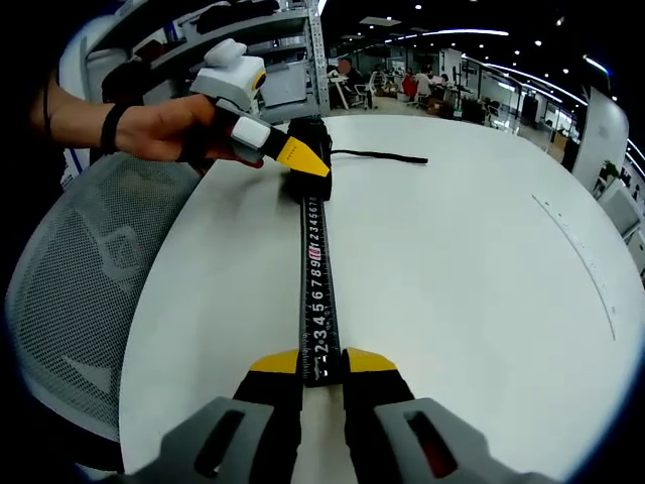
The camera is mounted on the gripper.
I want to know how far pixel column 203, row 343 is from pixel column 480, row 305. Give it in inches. 8.9
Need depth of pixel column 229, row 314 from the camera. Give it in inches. 6.1
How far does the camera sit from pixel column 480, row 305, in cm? 13.8
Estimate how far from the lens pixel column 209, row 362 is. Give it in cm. 12.6
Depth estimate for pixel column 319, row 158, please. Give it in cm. 20.8
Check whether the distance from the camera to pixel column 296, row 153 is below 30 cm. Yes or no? yes
